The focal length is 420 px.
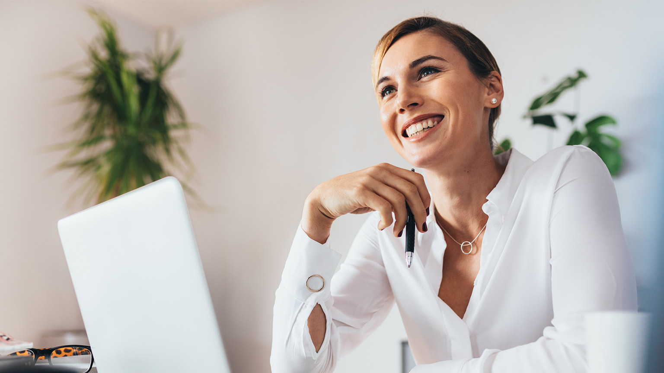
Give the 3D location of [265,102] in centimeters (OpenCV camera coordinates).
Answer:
(-41, -51, 260)

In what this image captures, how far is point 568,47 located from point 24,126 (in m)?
2.57

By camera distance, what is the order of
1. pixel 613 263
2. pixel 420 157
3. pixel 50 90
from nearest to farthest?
pixel 613 263 < pixel 420 157 < pixel 50 90

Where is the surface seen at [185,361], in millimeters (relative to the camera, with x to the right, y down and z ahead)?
(-202, 241, 583)

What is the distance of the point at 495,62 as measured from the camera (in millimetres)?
1018

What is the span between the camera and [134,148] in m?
2.20

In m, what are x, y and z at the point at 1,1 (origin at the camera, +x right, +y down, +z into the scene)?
(-1.55, -0.87, 1.99)

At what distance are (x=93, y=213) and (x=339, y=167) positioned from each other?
1735 mm

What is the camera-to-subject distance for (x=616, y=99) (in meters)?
1.76

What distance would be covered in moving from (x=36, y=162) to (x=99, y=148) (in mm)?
460

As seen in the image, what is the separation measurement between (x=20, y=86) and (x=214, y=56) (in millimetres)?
1120

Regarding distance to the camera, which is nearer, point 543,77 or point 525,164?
point 525,164

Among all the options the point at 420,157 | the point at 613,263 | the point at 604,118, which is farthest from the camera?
the point at 604,118

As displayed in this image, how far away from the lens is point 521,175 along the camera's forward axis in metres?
0.87

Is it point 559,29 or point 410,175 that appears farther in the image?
point 559,29

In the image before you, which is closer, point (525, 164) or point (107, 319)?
point (107, 319)

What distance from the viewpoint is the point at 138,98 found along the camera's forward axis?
2377mm

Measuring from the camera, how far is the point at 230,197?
2678 millimetres

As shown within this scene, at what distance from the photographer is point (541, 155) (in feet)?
6.25

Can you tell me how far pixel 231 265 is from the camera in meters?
2.64

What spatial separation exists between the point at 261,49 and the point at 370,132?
3.13 feet

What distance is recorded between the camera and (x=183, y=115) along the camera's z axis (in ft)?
8.40

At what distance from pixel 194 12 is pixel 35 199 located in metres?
1.52
